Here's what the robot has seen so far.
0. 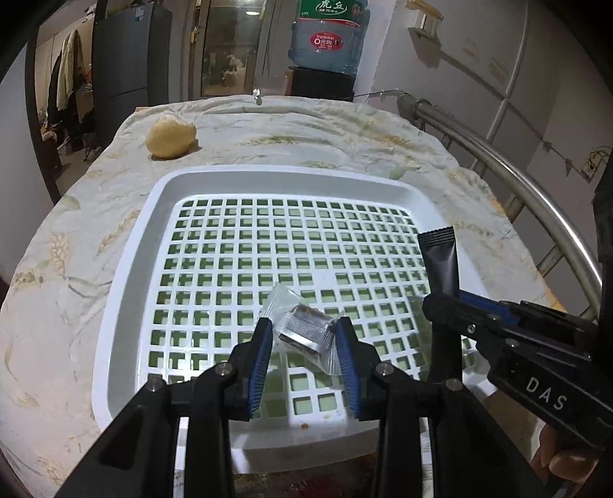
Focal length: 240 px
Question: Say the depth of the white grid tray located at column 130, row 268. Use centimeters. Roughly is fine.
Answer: Roughly 13cm

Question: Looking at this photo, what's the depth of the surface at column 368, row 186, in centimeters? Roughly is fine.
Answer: Roughly 26cm

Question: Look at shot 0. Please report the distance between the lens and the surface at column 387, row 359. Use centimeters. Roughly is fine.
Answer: Roughly 15cm

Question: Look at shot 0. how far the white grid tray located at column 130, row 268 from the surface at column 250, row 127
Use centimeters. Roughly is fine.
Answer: Roughly 37cm

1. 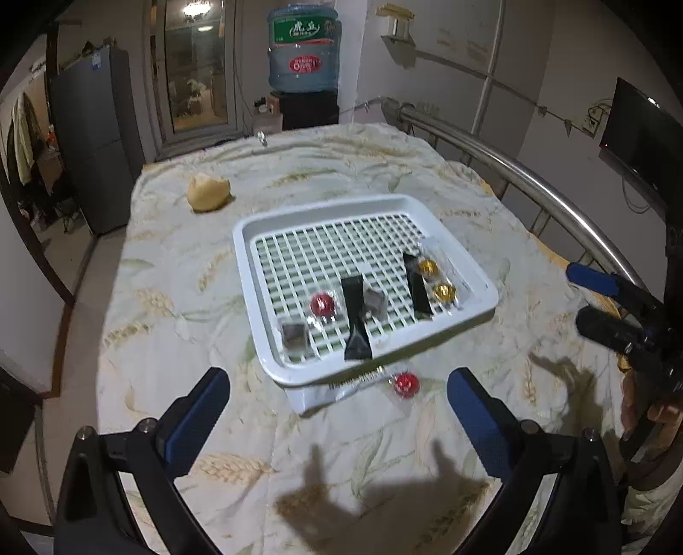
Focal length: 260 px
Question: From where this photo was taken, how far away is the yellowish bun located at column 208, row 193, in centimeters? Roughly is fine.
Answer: Roughly 40cm

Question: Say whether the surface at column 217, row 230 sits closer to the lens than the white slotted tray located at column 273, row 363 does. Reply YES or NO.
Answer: NO

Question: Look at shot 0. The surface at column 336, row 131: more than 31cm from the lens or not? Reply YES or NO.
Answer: YES

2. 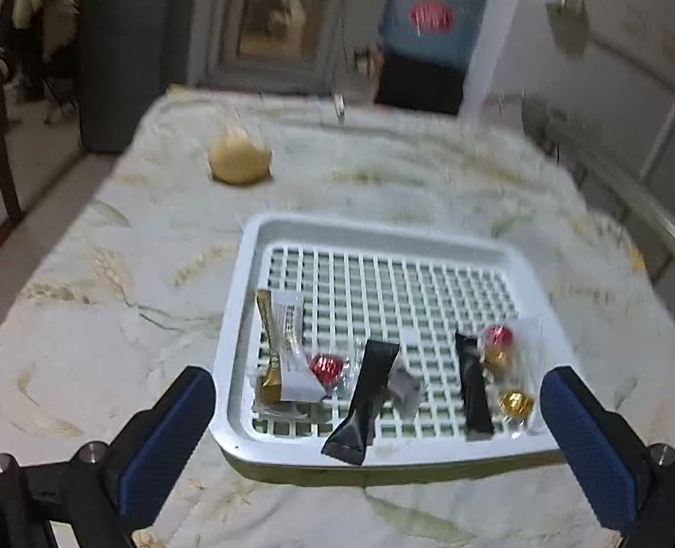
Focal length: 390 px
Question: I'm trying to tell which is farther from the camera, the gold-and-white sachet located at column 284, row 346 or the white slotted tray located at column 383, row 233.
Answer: The white slotted tray

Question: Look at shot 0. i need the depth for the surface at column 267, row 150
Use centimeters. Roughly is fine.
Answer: Roughly 33cm

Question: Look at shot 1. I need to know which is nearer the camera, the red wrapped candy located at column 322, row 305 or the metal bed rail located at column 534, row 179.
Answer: The red wrapped candy

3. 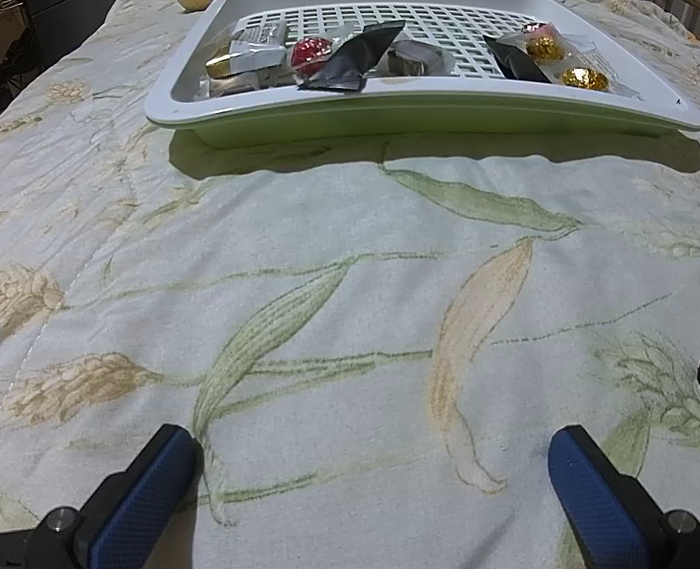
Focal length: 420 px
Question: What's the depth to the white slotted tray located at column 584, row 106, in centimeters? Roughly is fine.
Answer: Roughly 16cm

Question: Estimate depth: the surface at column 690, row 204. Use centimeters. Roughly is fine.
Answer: Roughly 17cm

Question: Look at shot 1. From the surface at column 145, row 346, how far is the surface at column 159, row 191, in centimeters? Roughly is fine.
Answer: Roughly 41cm

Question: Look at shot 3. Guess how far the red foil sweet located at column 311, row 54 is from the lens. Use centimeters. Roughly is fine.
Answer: Roughly 21cm

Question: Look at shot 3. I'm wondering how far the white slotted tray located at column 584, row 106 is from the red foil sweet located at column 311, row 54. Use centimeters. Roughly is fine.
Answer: Roughly 14cm

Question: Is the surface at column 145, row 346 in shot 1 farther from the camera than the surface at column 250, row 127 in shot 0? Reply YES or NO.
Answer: NO

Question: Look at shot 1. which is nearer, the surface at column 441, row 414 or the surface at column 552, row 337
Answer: The surface at column 441, row 414

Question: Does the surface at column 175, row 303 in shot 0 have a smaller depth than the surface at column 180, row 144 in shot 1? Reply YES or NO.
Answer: YES

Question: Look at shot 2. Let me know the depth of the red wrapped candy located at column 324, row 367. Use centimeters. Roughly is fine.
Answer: Roughly 28cm

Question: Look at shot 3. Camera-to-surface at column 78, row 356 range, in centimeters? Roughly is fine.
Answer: Roughly 12cm

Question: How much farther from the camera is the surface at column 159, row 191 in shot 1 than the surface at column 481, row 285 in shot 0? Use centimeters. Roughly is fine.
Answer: 28cm

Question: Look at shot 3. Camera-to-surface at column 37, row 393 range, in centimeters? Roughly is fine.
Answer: Roughly 11cm

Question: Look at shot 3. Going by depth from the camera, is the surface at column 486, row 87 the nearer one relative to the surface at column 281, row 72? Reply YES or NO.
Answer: YES

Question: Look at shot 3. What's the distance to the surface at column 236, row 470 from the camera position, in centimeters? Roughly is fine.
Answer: Roughly 10cm

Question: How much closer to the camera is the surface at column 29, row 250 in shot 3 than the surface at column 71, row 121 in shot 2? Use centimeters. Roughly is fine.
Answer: 200cm

